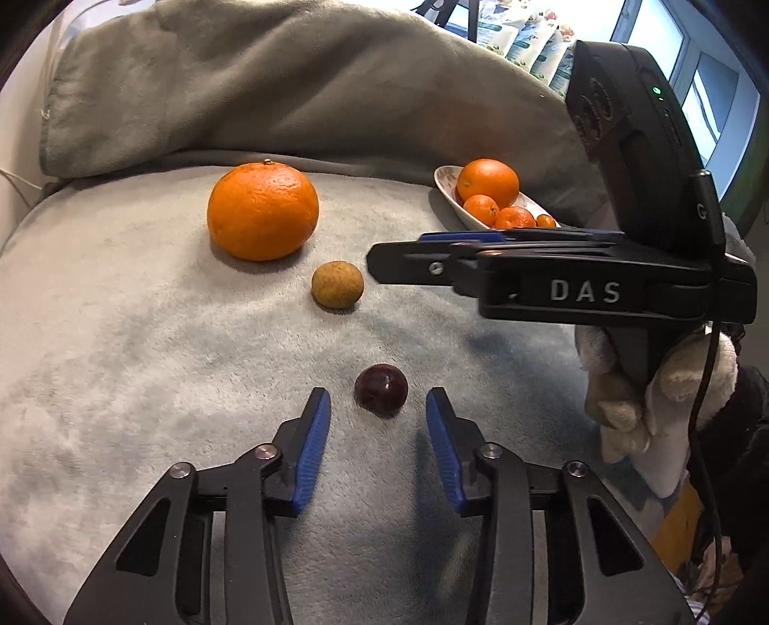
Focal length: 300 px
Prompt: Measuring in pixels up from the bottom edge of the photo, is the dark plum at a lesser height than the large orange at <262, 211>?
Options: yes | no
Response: yes

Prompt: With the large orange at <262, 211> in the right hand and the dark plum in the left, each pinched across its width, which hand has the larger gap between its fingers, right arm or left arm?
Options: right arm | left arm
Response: right arm

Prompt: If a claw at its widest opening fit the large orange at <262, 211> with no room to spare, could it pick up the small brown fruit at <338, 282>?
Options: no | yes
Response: yes

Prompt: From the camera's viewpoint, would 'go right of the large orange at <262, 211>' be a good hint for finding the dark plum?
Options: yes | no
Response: yes

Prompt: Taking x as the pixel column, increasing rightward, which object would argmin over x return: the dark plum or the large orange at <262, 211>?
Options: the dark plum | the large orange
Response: the large orange

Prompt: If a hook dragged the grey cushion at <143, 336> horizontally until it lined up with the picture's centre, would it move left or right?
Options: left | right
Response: right

